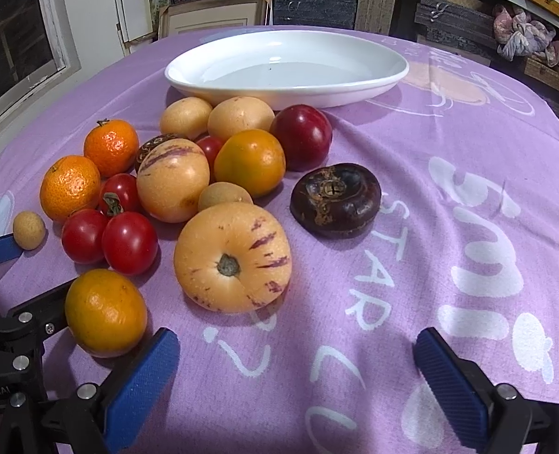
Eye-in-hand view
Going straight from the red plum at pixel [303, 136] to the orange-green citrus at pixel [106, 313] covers 135 millimetres.
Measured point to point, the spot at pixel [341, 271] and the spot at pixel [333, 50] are 332 millimetres apart.
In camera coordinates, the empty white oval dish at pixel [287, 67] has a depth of 304 millimetres.
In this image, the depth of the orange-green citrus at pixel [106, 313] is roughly 89 millimetres.
